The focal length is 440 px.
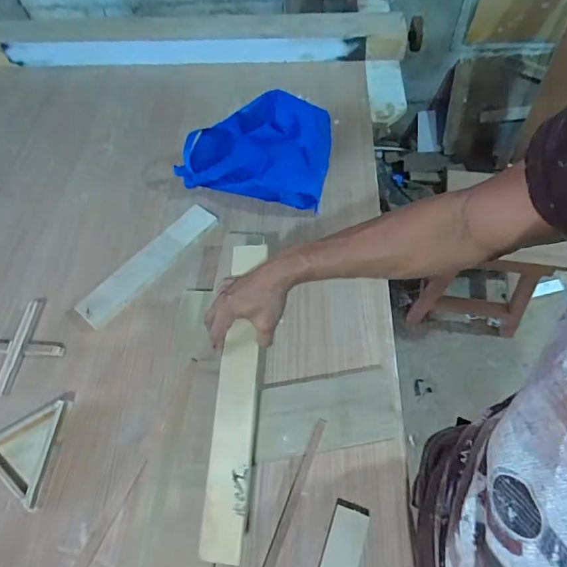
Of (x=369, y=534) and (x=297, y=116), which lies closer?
(x=369, y=534)

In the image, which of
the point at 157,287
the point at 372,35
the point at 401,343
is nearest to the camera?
the point at 157,287

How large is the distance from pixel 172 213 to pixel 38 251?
0.269m

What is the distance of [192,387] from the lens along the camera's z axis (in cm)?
64.8

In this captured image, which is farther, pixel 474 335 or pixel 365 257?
pixel 474 335

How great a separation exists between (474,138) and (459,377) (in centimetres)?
96.4

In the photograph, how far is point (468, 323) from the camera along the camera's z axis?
1533mm

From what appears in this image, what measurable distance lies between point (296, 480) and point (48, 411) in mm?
365

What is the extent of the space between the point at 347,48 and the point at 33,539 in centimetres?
116.6

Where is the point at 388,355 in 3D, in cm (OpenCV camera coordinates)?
(16.6, 11.2, 69.9)

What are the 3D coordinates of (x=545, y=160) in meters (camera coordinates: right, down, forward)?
(0.188, -0.088, 0.308)

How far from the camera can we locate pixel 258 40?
3.534ft

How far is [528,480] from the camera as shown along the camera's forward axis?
275 millimetres

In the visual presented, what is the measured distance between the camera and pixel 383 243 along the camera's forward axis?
469 millimetres

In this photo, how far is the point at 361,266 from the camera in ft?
1.613

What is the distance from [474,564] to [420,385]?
3.796ft

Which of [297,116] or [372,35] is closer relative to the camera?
[297,116]

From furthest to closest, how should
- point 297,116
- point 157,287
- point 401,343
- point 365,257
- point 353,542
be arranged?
point 401,343
point 297,116
point 157,287
point 353,542
point 365,257

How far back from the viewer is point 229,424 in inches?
23.28

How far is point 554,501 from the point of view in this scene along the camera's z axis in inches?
10.15

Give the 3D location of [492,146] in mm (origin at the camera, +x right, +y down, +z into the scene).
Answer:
(861, -568, 1772)

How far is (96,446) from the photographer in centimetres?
66.7

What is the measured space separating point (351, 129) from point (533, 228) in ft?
2.396
